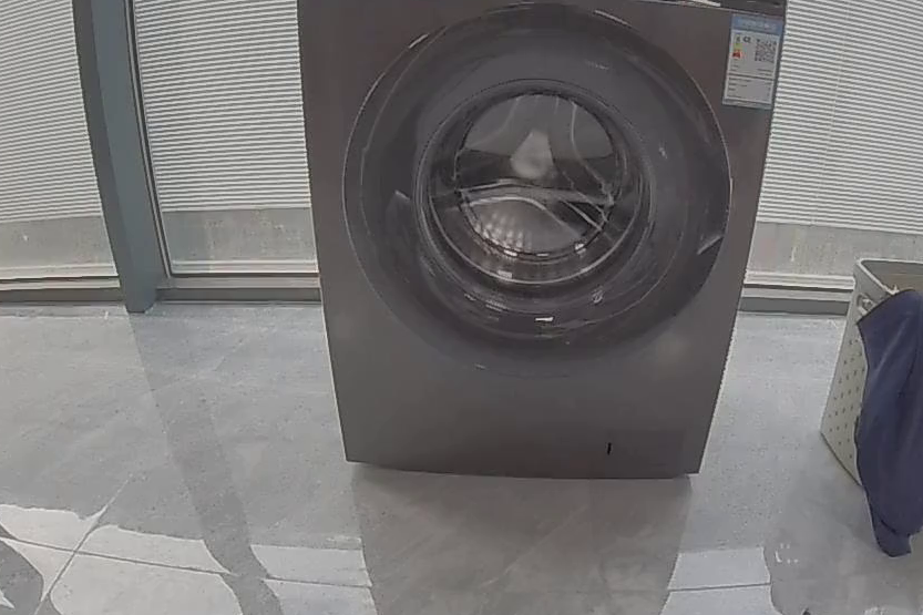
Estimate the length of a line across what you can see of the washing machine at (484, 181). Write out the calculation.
Physical size ≈ 58.7 cm
Opposite edges: (309, 174), (759, 192)
Size in the image = sqrt((759 - 309)^2 + (192 - 174)^2) = 450 px
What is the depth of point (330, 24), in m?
0.62
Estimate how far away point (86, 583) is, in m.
0.69
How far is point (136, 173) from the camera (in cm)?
139.1
